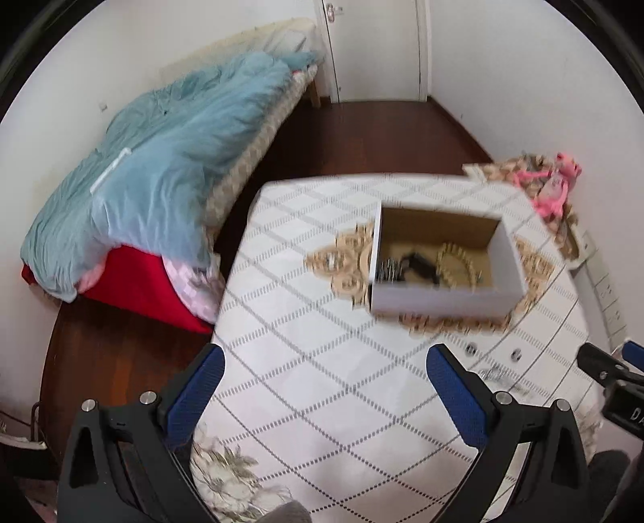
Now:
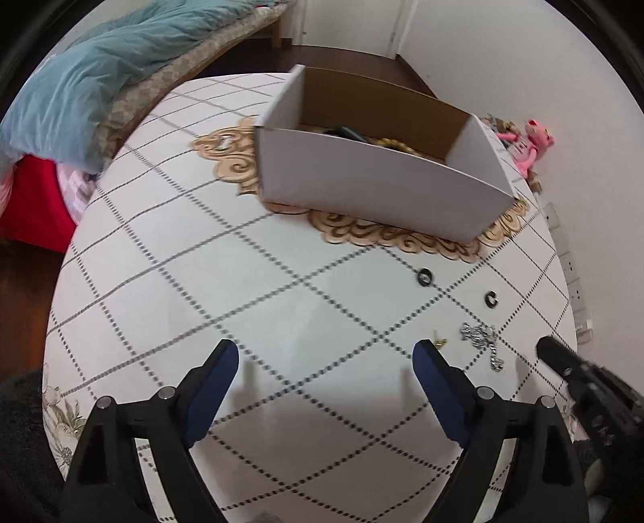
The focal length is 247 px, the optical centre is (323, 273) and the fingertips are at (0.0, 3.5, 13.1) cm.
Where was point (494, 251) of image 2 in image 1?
[521, 318]
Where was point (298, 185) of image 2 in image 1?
[394, 306]
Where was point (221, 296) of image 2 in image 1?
[352, 374]
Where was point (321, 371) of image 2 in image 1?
[412, 411]
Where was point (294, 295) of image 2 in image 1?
[395, 370]
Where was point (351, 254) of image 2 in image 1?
[426, 341]
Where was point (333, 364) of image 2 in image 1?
[418, 407]
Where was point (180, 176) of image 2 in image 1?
[304, 290]
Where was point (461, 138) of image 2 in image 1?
[495, 235]
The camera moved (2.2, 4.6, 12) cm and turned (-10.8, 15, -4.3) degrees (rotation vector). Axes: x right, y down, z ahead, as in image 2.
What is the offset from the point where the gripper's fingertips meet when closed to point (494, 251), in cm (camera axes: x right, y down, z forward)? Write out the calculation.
Same point in image 1: (521, 318)
Lens distortion: too large to triangulate
Estimated depth: about 19.6 cm
Right of the camera: about 16.4 cm
Down from the camera: about -2.1 cm
From the fingertips = (right, down, depth) - fingertips = (16.4, -2.1, 19.6) - (0.0, 3.5, 13.1) = (16.4, -5.6, 6.5) cm
Between the fingers? no
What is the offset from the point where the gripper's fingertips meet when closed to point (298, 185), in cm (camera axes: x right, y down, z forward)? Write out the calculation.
Same point in image 1: (394, 306)
Lens distortion: too large to triangulate
Estimated depth: about 16.0 cm
Right of the camera: about -1.7 cm
Down from the camera: about -5.9 cm
From the fingertips = (right, down, depth) - fingertips = (-1.7, -5.9, 16.0) - (0.0, 3.5, 13.1) = (-1.7, -9.4, 2.9) cm
Between the fingers? no
